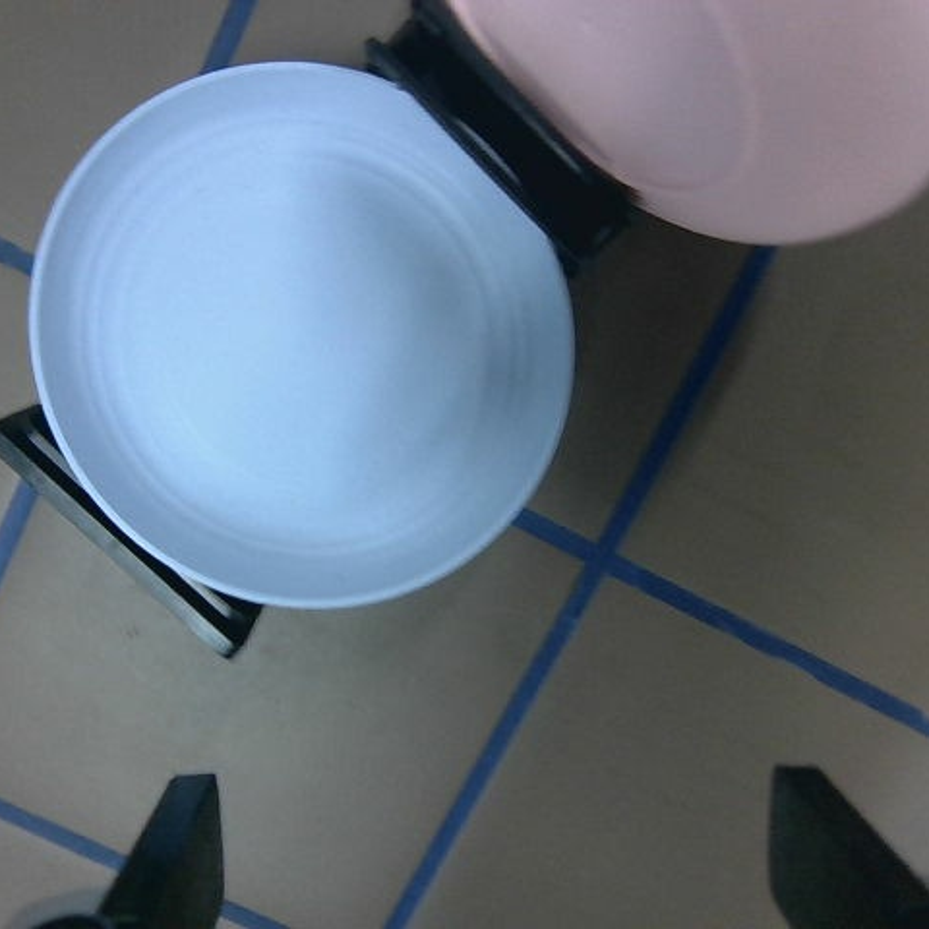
[INFO] gripper tip distance to the plate @ (304,324): 244 mm.
